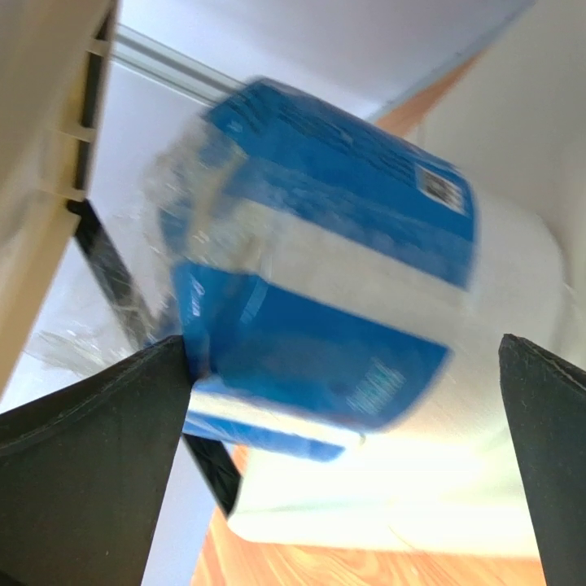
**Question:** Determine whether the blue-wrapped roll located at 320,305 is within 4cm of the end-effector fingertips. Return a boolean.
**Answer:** true

